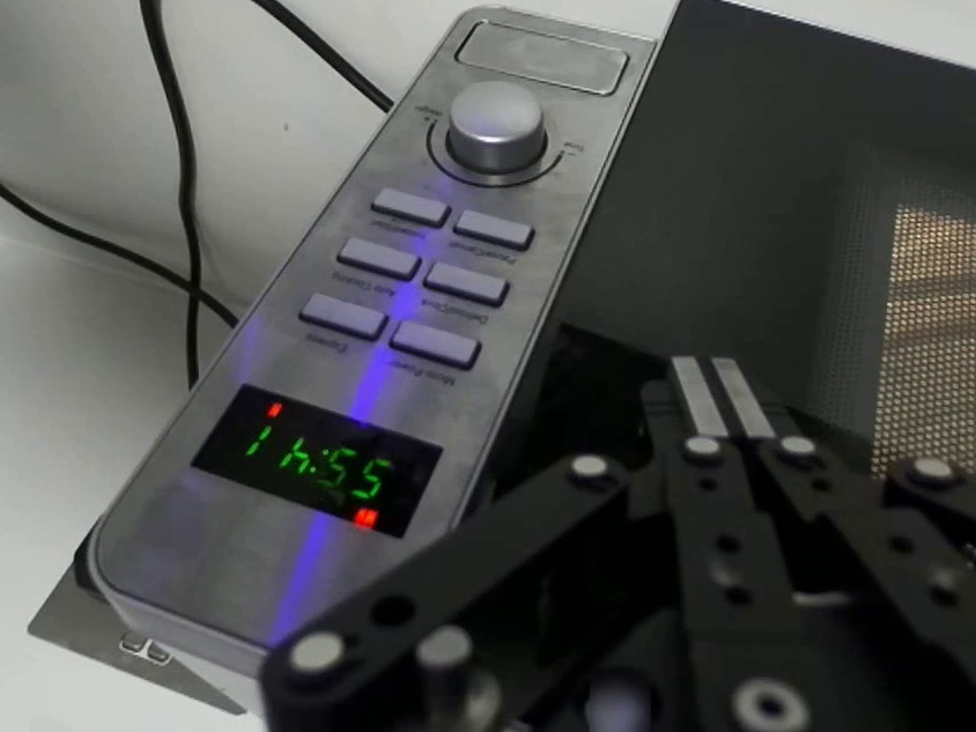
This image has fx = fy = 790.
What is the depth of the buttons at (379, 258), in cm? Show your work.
Real size ~ 2.2 cm
Endpoints: (342, 248), (415, 269)
Size in pixels = sqrt((415 - 342)**2 + (269 - 248)**2) = 76 px
Depth = focal length * real size / size in pixels = 790 * 2.2 / 76 = 22.9 cm
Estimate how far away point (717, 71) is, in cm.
27.2
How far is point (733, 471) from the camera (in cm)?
11.6
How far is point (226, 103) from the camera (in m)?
0.426
